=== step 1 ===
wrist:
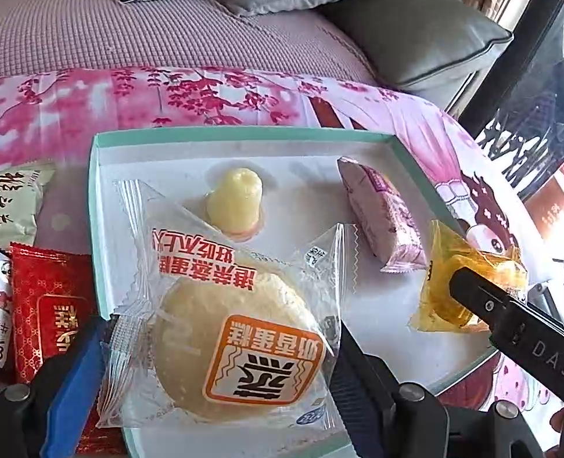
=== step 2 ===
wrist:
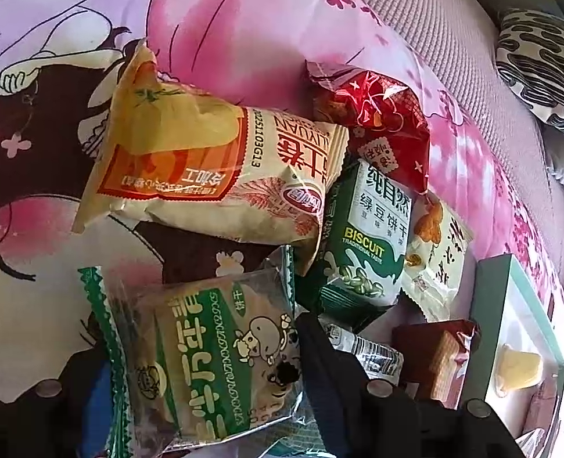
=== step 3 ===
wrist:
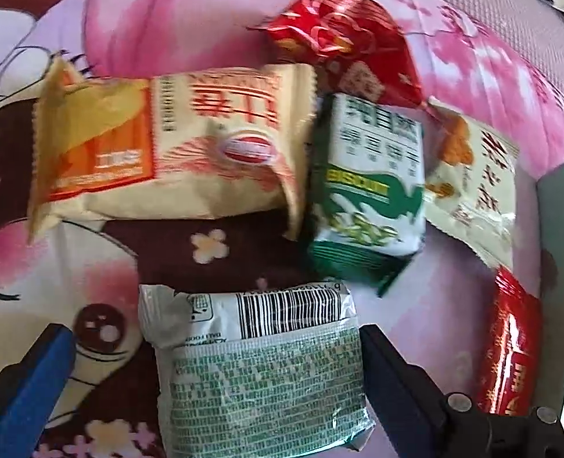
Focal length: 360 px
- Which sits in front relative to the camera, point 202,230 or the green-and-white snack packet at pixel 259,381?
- the green-and-white snack packet at pixel 259,381
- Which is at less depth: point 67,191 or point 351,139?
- point 67,191
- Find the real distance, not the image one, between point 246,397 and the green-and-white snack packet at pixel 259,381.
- 0.6 centimeters
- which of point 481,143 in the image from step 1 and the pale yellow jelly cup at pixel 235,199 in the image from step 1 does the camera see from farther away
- point 481,143 in the image from step 1
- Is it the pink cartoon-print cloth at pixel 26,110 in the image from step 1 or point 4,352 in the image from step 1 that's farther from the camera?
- the pink cartoon-print cloth at pixel 26,110 in the image from step 1
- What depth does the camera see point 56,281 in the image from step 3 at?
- 10.6 centimeters
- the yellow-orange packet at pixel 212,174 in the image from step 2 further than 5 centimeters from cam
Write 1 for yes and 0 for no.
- 1
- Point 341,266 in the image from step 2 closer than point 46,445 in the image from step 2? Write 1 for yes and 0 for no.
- 0
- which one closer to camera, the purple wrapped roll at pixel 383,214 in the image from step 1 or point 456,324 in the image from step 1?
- point 456,324 in the image from step 1
